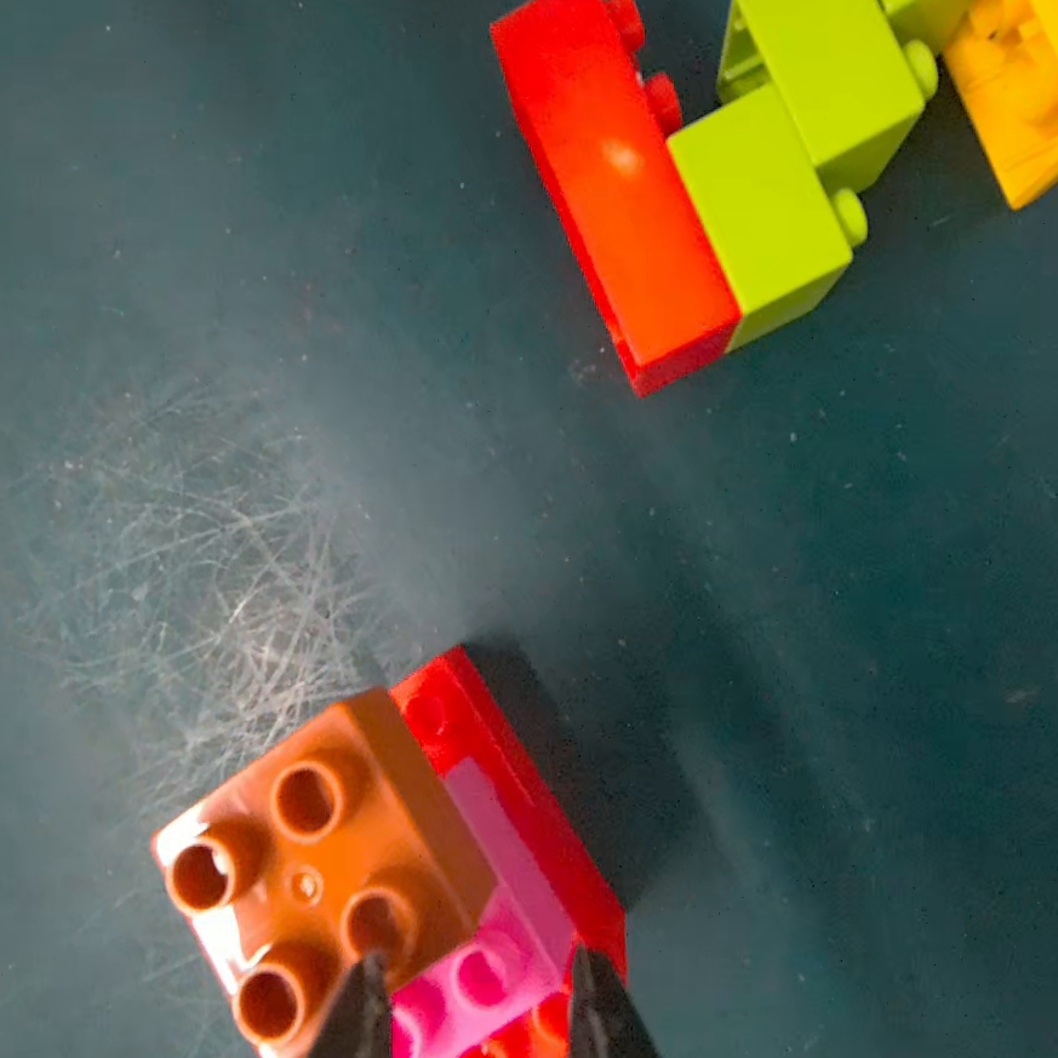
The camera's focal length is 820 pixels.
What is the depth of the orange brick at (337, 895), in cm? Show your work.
Physical size ≈ 2.8 cm
Endpoints: (248, 767), (399, 984)
Size in the image = √((399 − 248)² + (984 − 767)²) = 264 px
Distance = focal length × physical size ÷ size in the image = 820 × 2.8 ÷ 264 = 8.7 cm
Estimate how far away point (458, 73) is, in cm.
18.0
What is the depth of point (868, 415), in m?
0.163
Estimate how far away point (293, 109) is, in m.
0.187
